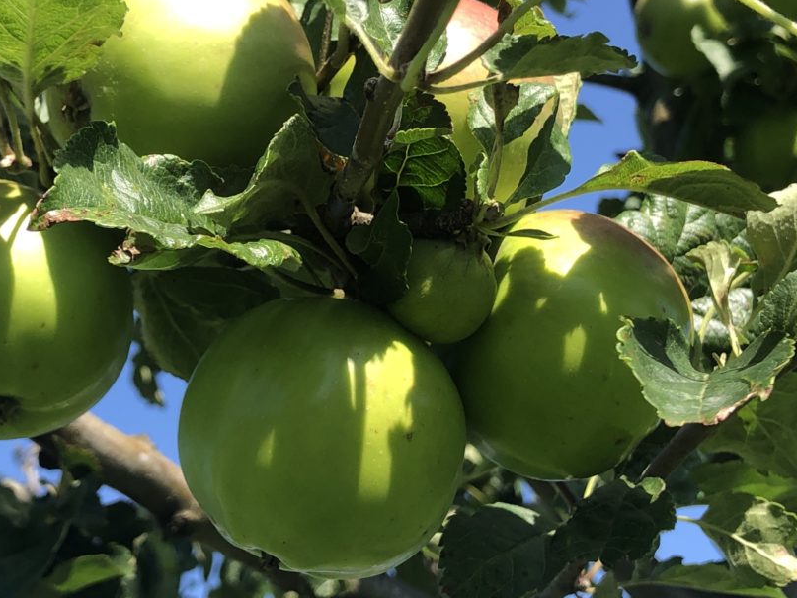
Input: camera to the green apple at (323, 437) distance pls
(in cm)
Output: About 38.5 cm
Input: Find the distance between the green apple at (323, 437) and the green leaf at (162, 199). (in cm)
Output: About 7.2 cm
Input: What's the range from the camera to the green leaf at (162, 199), in cm?
Output: About 37.6 cm
